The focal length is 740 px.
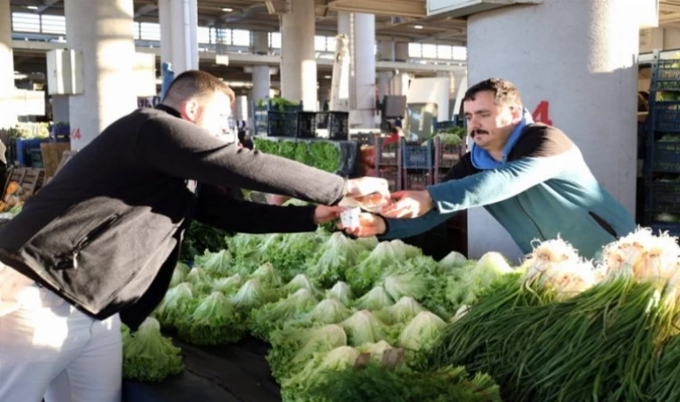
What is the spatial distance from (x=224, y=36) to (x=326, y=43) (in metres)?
6.87

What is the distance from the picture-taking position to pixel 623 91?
4.34 meters

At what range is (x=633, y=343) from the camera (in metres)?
1.74

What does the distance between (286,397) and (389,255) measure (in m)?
1.42

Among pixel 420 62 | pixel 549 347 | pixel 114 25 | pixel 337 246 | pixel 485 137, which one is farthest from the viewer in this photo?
pixel 420 62

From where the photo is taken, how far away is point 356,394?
1679 millimetres

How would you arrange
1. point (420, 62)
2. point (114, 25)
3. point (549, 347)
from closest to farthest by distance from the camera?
point (549, 347) < point (114, 25) < point (420, 62)

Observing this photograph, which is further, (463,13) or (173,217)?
(463,13)

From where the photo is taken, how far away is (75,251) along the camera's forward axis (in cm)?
217

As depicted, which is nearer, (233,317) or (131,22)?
(233,317)

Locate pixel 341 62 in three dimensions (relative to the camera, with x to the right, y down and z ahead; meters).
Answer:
(0.03, -3.04, 16.20)

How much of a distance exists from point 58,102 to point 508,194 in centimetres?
2403

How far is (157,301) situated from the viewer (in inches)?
100

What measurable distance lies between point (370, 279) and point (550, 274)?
149cm

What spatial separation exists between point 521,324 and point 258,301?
1655 mm

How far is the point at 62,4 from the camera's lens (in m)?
31.8

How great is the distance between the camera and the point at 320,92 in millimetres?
55375

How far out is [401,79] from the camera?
2802cm

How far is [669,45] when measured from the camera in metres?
32.1

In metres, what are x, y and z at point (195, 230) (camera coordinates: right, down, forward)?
(-0.97, 0.20, 4.96)

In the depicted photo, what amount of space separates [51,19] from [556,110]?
38.1 m

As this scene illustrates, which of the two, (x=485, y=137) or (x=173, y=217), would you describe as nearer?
(x=173, y=217)

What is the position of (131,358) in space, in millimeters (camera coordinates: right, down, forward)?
(-801, 608, 2840)
